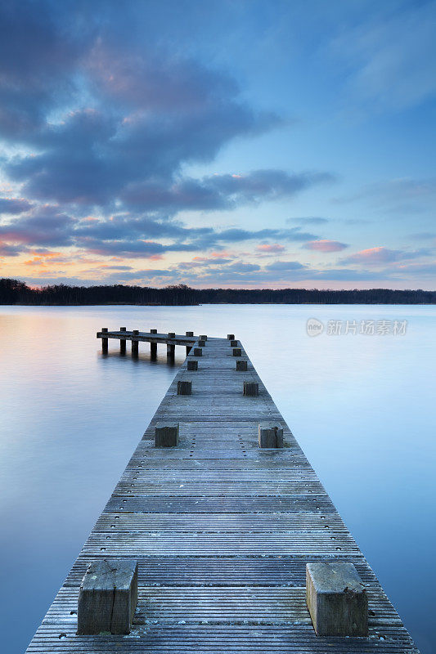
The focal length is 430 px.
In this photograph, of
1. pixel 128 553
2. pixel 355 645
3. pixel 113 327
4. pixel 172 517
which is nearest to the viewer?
pixel 355 645

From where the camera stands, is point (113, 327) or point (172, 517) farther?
point (113, 327)

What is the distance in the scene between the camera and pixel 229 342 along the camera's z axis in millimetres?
20938

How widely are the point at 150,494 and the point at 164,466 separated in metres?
0.77

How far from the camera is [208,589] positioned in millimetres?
2760

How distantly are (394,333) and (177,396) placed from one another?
4311 centimetres

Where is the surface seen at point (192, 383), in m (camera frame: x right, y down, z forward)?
(-0.62, 1.40, 10.59)

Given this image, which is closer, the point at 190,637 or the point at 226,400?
the point at 190,637

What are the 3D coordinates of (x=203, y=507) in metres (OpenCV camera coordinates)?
(-0.14, 1.66, 3.95)

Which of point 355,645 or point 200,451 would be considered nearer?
point 355,645

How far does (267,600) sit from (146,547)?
1046 mm

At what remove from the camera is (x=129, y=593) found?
2.32 metres

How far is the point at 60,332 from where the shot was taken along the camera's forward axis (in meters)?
42.5

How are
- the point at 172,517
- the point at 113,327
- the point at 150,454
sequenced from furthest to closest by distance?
the point at 113,327, the point at 150,454, the point at 172,517

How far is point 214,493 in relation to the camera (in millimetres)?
4250

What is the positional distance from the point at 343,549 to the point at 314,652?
1.07m

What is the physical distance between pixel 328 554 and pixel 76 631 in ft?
5.90

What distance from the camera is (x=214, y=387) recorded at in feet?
32.3

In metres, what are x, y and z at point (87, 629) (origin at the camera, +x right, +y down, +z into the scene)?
(-0.71, 1.65, 2.35)

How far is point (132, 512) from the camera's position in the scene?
3832mm

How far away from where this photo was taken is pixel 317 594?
231cm

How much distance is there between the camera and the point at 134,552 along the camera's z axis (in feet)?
10.5

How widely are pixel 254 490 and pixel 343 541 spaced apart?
113 centimetres
